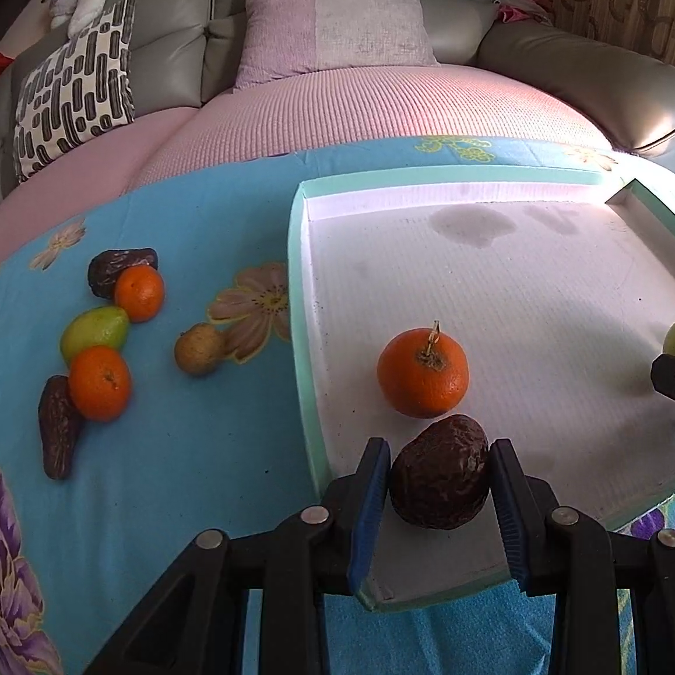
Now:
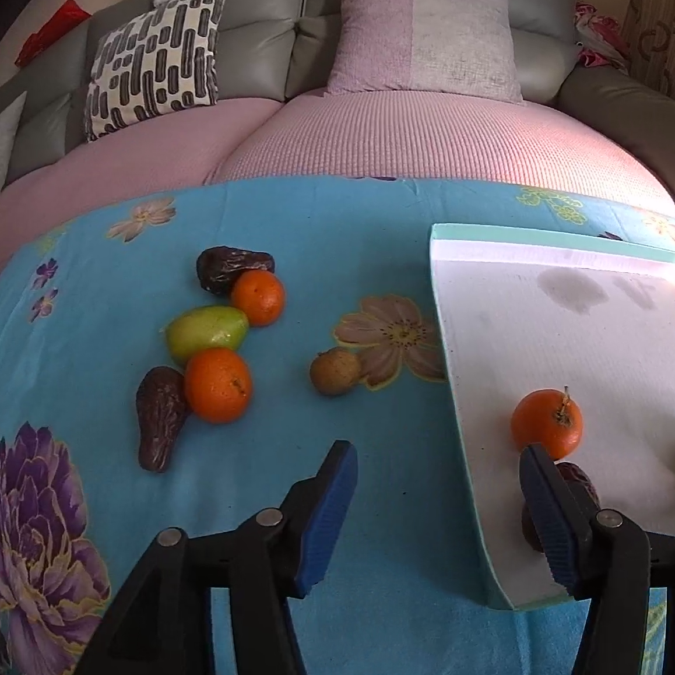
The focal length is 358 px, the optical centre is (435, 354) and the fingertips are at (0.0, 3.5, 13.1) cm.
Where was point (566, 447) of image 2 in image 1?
[446, 396]
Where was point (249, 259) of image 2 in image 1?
[131, 257]
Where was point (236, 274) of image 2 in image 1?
[118, 274]
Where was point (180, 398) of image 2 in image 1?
[68, 402]
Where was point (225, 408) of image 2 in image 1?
[103, 404]
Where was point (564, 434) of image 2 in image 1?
[437, 379]
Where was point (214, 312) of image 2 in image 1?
[96, 313]
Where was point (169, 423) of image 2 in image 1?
[62, 428]
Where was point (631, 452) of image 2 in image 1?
[557, 392]
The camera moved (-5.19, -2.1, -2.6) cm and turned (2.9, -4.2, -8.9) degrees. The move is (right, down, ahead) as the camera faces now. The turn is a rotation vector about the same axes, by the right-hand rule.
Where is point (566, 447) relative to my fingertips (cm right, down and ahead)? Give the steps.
Match in image 1: (446, 396)
Lens distortion: too large to triangulate
Estimated depth ≈ 15.7 cm
Right of the camera ≈ 6.2 cm
Down from the camera ≈ 4.4 cm
Offset = (right, down, depth) − fingertips = (6.2, 4.4, 15.7) − (0.0, 3.5, 13.1) = (6.2, 0.9, 2.6) cm
Between the fingers? no
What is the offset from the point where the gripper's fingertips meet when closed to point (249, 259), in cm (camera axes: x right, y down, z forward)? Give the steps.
Match in image 1: (131, 257)
Lens distortion: too large to triangulate
Estimated depth ≈ 20.9 cm
Right of the camera ≈ -12.4 cm
Down from the camera ≈ -6.3 cm
Offset = (right, down, depth) − fingertips = (-12.4, -6.3, 20.9) − (0.0, 3.5, 13.1) = (-12.4, -9.8, 7.8) cm
Between the fingers? no
